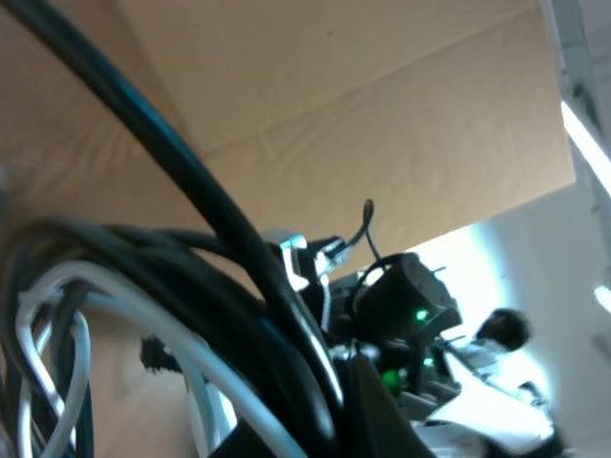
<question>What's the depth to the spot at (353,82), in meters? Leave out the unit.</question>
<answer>0.872</answer>
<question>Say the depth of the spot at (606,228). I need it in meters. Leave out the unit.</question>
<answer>3.172</answer>
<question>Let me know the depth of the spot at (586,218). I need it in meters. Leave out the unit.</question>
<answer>3.239</answer>
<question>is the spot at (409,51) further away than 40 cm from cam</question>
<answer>yep</answer>
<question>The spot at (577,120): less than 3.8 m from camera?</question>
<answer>yep</answer>
